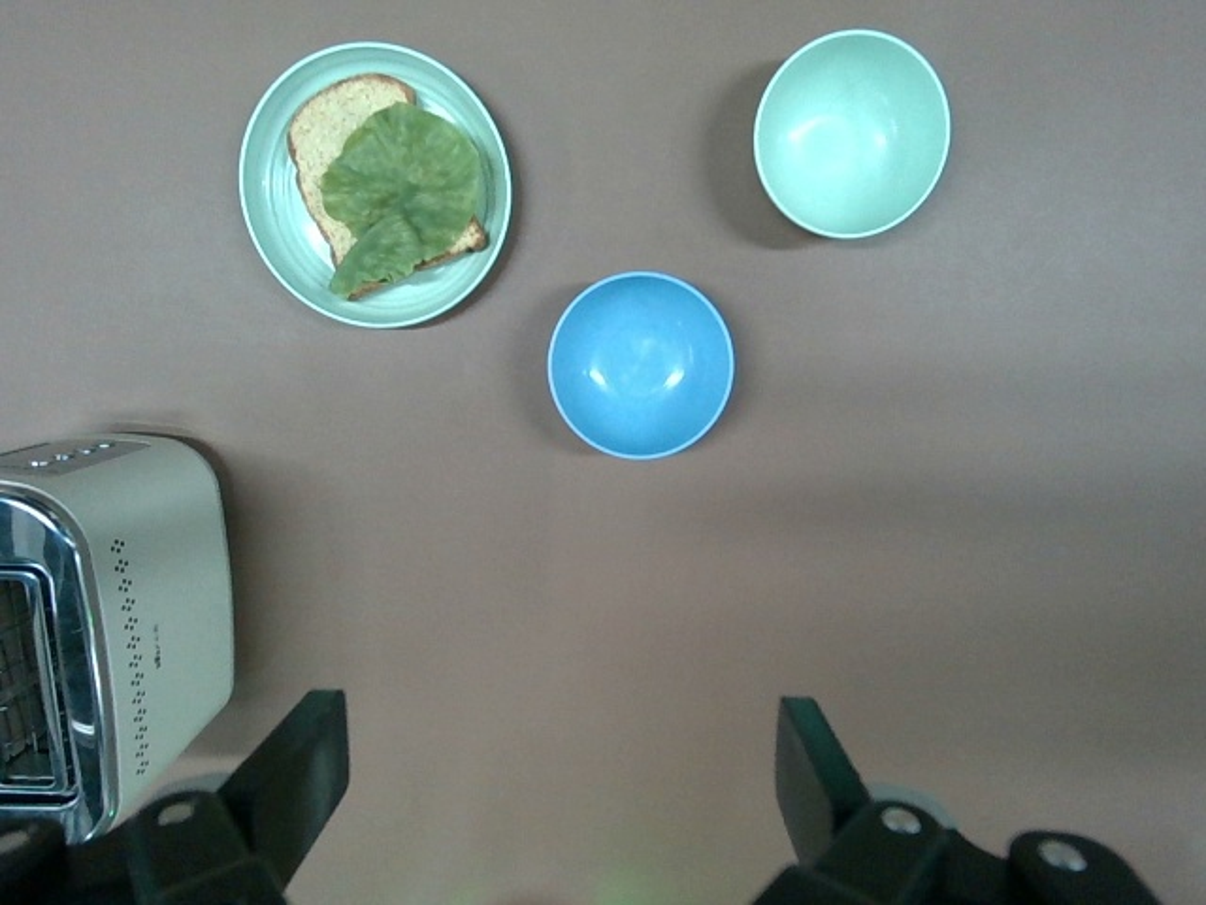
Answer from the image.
1. Do you know how wide the green plate located at column 287, row 236 is? Report lengths in m.
0.198 metres or so.
2. Could you estimate how far the bowl located at column 852, row 123 is from the camera? Report lengths in m.
The camera is 0.540 metres from the bowl located at column 852, row 123.
3. The green plate located at column 287, row 236 is how far from the camera? Report lengths in m.
The depth is 0.547 metres.
4. Estimate the real-world distance between the bowl located at column 852, row 123 and the green plate located at column 287, row 236. Report lengths in m.
Just about 0.431 metres.
